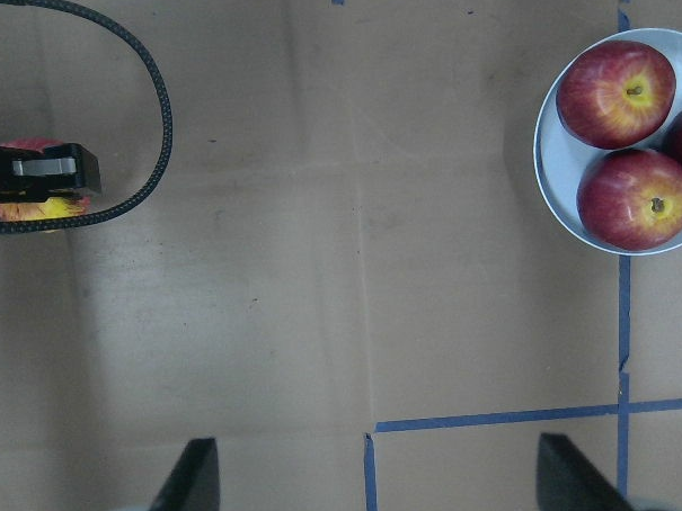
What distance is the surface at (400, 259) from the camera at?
about 45.6cm
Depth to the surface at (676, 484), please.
about 48.7cm
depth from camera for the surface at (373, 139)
about 44.3cm
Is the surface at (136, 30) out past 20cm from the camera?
yes
